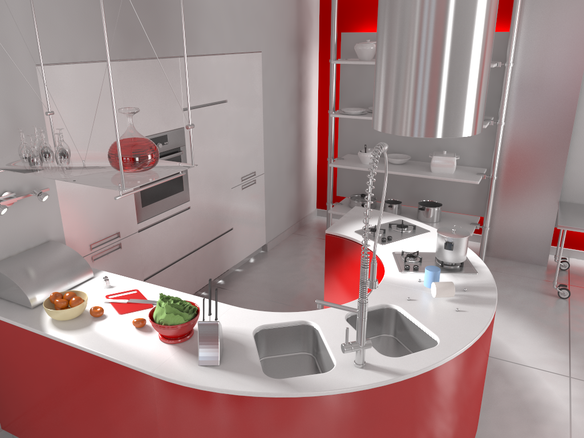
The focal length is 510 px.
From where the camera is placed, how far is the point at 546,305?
433 cm

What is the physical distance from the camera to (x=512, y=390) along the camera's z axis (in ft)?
10.8

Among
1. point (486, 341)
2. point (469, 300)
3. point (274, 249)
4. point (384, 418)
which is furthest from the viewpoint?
point (274, 249)

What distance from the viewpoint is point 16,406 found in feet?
8.85

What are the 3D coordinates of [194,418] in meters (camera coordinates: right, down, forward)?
(-0.40, 0.82, 2.07)

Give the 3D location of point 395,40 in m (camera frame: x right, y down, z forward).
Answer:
(0.55, -0.95, 2.70)

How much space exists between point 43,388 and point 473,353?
2.09m

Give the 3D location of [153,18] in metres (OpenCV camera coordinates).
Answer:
(-0.94, -1.35, 3.42)

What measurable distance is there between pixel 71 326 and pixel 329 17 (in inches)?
177

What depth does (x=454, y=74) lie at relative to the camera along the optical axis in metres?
2.64

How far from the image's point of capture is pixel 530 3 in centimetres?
442

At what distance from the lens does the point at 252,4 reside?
446 centimetres

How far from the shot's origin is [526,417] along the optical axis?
3.07 m

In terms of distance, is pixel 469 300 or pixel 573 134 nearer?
pixel 469 300

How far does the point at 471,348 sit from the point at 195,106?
2.75m

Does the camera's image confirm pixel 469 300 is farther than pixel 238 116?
No

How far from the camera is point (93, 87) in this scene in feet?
10.1

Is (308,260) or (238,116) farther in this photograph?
(308,260)

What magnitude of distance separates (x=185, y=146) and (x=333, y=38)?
6.78 ft

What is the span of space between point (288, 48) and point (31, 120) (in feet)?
9.97

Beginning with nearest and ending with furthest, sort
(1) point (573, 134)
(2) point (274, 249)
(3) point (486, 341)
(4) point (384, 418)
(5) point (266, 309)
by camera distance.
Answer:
(4) point (384, 418), (3) point (486, 341), (5) point (266, 309), (1) point (573, 134), (2) point (274, 249)

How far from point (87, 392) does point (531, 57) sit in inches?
174

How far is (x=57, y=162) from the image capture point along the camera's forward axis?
89.6 inches
